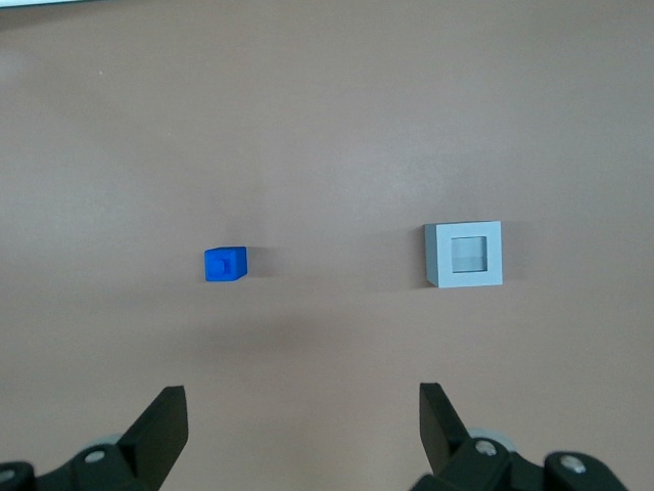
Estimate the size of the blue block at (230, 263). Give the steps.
Actual size ≈ 6.6 cm
Endpoints: (205, 265), (247, 262)
Apparent size = √((247 - 205)² + (265 - 262)²) = 42 px
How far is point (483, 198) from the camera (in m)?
0.623
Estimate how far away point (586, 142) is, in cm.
61.2
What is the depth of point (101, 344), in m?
0.658
